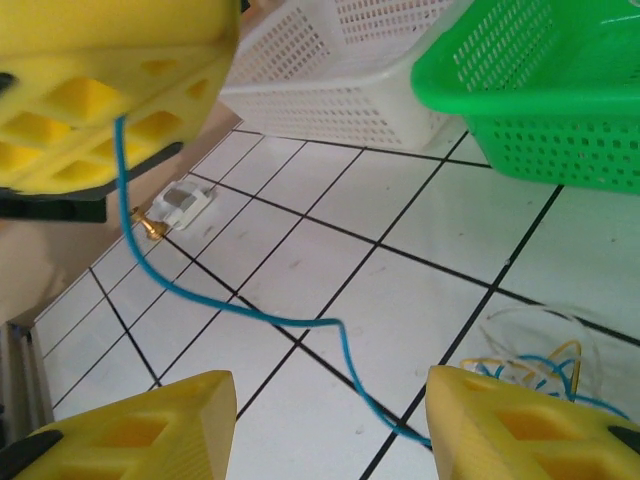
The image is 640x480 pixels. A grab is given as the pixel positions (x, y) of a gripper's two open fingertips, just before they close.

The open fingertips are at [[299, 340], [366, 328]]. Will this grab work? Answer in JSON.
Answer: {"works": false, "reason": "slips"}

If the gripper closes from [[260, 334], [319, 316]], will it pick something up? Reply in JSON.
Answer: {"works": true}

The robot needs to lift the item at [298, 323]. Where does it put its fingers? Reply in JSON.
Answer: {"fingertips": [[274, 351], [311, 312]]}

